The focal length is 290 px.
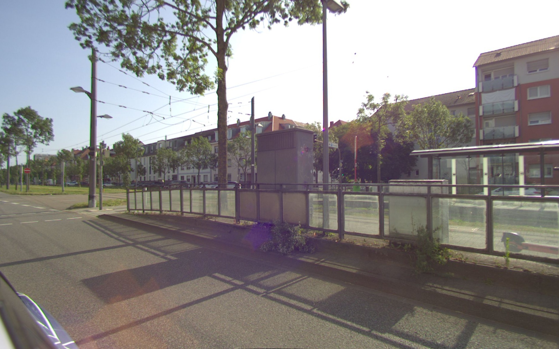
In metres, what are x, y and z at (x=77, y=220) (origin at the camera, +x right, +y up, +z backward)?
(-7.60, -1.74, -11.15)

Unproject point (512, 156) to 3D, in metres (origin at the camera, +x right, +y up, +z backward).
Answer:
(25.07, 1.74, -30.63)

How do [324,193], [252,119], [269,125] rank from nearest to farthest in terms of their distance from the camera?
[324,193] → [269,125] → [252,119]

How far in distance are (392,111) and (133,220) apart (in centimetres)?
1417

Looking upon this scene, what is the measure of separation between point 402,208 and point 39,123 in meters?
42.1

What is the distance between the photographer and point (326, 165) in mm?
5447

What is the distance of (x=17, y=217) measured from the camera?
12402 mm

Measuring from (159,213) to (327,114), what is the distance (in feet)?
26.3

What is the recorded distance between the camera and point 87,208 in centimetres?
1555

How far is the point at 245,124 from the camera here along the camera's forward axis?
206 feet

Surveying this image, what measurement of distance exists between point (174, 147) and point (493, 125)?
2649 inches

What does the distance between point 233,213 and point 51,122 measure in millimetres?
40018

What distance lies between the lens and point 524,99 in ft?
99.2

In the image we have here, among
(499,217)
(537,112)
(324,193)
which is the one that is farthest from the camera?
(537,112)

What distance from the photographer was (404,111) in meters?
16.0

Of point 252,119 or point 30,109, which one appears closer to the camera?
point 30,109

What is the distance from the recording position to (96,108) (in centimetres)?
1599

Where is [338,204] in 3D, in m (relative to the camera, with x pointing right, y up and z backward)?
(1.10, -0.52, -5.04)

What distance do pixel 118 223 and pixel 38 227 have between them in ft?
7.51

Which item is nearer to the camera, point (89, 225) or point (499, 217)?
point (499, 217)

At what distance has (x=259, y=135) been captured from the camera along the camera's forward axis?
681 centimetres

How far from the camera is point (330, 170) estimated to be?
548 cm

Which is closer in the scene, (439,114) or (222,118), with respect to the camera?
(222,118)
